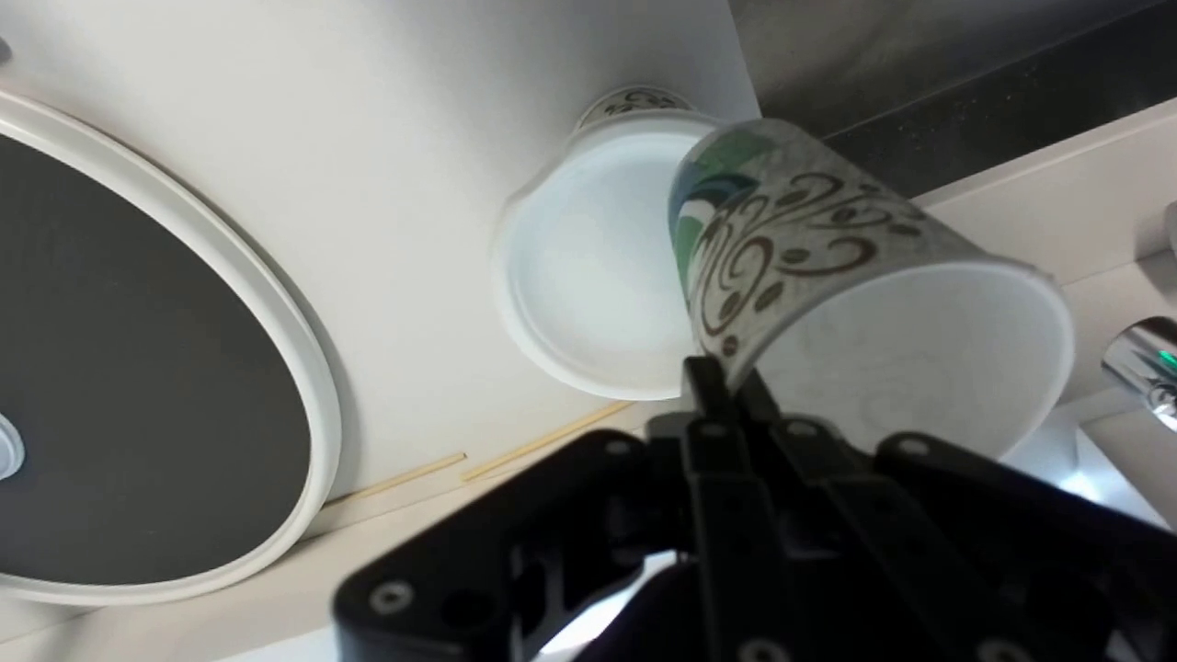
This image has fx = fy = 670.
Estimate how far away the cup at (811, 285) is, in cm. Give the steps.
Physical size ≈ 12.2 cm
Edge pixels: (670, 202), (1041, 421)
Size in the image = √((1041 − 670)² + (421 − 202)²) = 431 px
Depth = focal length × physical size ÷ size in the image = 670 × 12.2 ÷ 431 = 19.0 cm
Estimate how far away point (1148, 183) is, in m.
0.428
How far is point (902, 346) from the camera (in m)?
0.185
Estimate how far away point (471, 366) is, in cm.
50.4
